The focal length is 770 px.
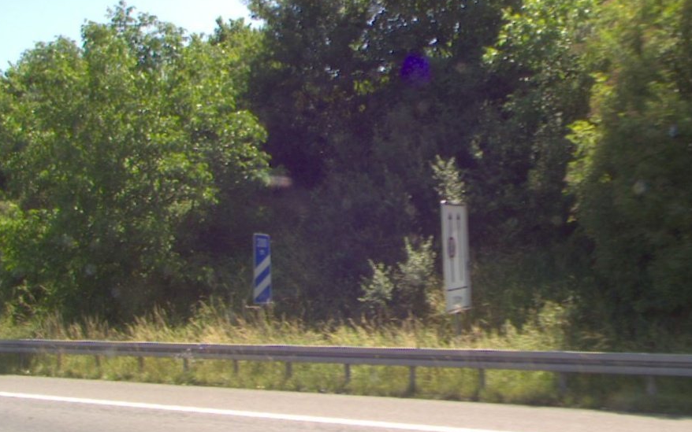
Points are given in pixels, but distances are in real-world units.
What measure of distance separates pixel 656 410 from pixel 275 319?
396 inches

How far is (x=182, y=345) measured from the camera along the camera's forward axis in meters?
16.2

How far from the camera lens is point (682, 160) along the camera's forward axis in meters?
13.6

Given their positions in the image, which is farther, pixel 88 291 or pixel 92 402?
pixel 88 291

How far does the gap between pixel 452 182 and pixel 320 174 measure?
26.1 ft

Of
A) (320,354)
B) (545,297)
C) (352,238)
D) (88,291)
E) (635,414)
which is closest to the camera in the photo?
(635,414)

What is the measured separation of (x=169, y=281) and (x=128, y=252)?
6.09 ft

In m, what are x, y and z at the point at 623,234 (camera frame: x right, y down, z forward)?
(5.66, 0.38, 15.85)

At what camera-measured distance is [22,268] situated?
2141 centimetres

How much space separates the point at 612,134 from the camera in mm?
15256

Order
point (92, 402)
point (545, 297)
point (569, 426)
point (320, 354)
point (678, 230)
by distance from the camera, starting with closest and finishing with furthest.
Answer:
point (569, 426)
point (92, 402)
point (320, 354)
point (678, 230)
point (545, 297)

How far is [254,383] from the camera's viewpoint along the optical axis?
48.2ft

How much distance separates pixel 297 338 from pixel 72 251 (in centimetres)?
1008

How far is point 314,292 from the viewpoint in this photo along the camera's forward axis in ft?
64.4

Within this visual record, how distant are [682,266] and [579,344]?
102 inches

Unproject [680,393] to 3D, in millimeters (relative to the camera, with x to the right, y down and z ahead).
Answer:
(4959, 2519, 11241)

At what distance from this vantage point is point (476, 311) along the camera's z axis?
17.5 meters

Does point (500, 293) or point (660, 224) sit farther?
point (500, 293)

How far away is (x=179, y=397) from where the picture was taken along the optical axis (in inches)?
507

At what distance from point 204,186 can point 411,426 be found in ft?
46.8

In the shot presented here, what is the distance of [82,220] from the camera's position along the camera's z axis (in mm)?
22733

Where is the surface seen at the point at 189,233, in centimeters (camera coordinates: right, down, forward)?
(-461, 51, 2297)

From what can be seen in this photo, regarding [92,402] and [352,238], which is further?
[352,238]
